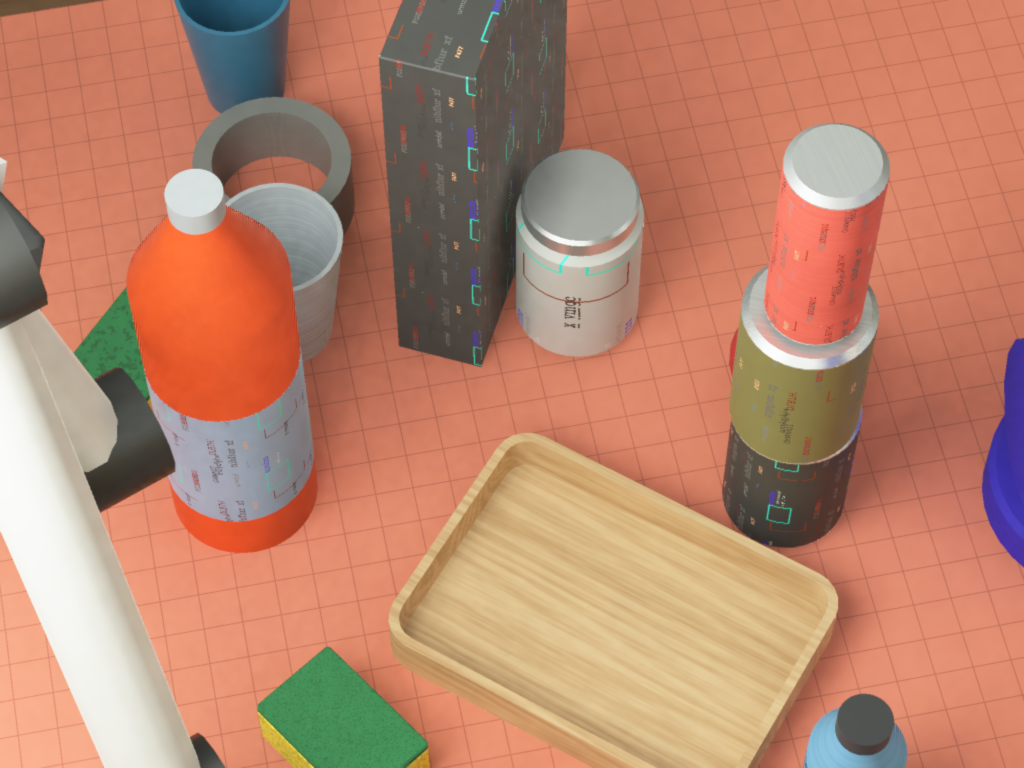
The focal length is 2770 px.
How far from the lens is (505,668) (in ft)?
5.299

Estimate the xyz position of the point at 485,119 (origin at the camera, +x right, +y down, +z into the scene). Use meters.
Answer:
(-0.015, -0.146, 1.532)

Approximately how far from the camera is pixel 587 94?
72.28 inches

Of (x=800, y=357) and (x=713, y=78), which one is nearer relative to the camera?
(x=800, y=357)

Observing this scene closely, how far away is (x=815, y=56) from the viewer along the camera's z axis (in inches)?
72.92

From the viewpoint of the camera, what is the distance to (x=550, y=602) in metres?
1.638

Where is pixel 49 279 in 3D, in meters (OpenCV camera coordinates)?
(-0.294, -0.066, 1.761)

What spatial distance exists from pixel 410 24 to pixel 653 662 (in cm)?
40.1

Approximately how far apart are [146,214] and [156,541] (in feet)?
0.786

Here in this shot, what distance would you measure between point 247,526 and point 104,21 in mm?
423

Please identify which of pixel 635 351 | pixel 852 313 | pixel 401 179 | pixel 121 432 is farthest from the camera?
pixel 635 351

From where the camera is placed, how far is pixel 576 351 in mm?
1718

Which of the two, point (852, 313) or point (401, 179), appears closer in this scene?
point (852, 313)

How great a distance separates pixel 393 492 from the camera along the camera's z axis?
1.680 meters

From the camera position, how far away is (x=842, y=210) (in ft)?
4.470

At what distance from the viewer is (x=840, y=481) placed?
5.278 ft

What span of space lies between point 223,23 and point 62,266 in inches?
7.72
